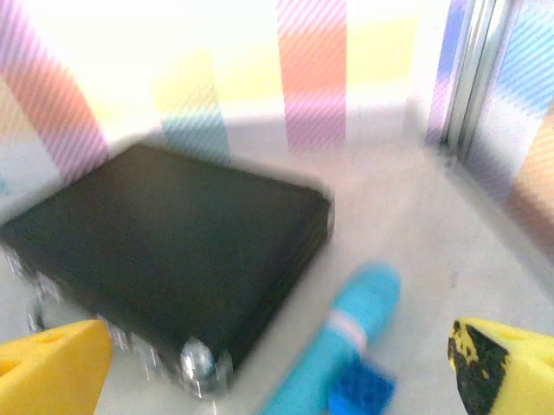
Can you tell how far the spot at pixel (486,380) is from the camera?
7.8 centimeters from the camera.

From where this photo was taken, how far away is the blue block at (360,391)?
21.1 centimeters, roughly.

Taking 50 centimeters as the threshold, is the briefcase at (164,259) beyond it from the camera? Reply YES or NO.
NO

the depth at the spot at pixel (383,295)?
I'd estimate 26.1 centimeters.

